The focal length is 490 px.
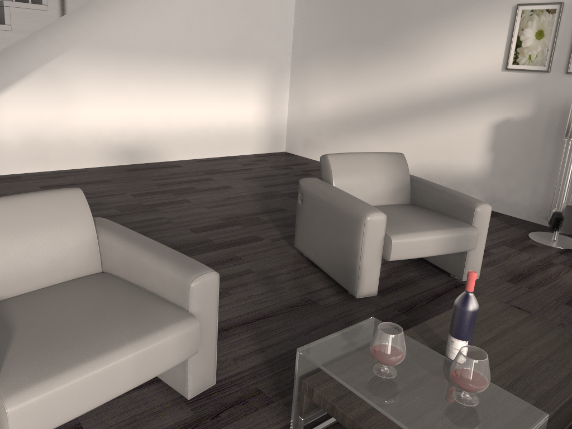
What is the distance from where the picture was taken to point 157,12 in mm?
5543

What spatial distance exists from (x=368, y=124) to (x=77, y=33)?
336cm

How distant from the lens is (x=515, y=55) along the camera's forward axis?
14.9ft

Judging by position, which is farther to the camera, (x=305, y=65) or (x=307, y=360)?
(x=305, y=65)

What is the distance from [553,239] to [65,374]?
3.94m

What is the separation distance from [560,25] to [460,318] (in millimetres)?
3542

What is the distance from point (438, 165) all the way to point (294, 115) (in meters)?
2.42

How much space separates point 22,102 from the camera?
193 inches

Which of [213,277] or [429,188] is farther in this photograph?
[429,188]

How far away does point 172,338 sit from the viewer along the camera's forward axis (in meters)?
1.65

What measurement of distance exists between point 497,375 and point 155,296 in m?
1.30

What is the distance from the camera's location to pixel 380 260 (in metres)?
2.78

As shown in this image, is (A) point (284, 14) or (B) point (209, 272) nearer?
(B) point (209, 272)

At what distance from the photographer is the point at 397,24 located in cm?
549

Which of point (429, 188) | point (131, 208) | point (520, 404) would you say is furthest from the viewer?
point (131, 208)

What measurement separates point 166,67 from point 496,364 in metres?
4.95

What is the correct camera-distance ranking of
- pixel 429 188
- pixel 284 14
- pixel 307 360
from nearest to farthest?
1. pixel 307 360
2. pixel 429 188
3. pixel 284 14

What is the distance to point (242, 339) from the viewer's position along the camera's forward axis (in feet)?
7.78

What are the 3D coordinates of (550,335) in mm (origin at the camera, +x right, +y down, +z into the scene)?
(1125, 596, 2106)

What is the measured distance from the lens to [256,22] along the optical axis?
640cm

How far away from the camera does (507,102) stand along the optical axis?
466 cm

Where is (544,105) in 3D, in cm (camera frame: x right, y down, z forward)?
(230, -80, 440)

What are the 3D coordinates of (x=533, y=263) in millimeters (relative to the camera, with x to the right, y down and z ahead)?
(1794, 494, 3594)
